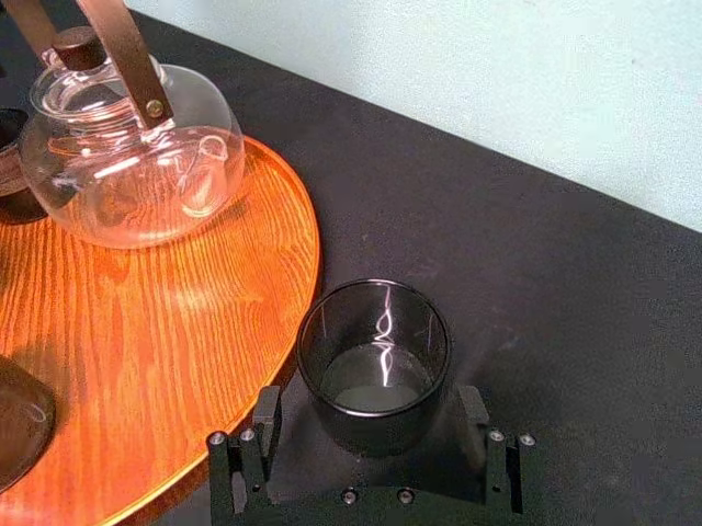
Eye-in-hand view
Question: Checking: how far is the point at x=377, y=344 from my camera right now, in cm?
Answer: ~24.0 centimeters.

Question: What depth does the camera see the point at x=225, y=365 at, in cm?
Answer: ~24.2 centimeters.

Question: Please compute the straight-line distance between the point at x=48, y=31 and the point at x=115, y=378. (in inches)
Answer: ~9.1 inches.

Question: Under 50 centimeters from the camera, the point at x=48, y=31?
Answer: Yes.

